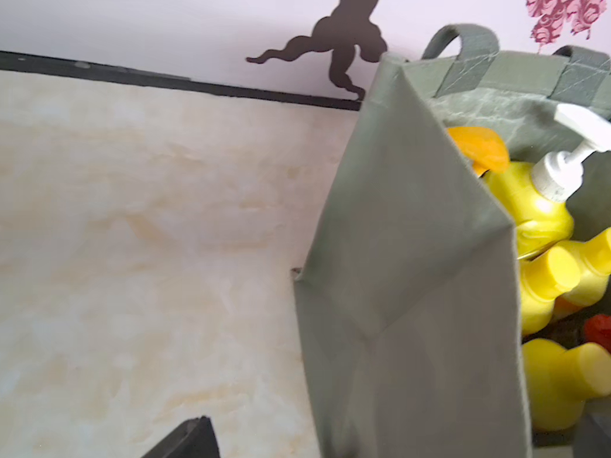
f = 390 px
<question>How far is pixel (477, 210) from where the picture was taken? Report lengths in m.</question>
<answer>It's 0.174 metres away.</answer>
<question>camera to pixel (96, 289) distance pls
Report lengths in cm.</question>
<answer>That's 41.2 centimetres.</answer>
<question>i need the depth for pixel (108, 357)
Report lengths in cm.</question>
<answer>About 38.6 centimetres from the camera.</answer>
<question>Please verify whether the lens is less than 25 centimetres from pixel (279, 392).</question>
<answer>No</answer>
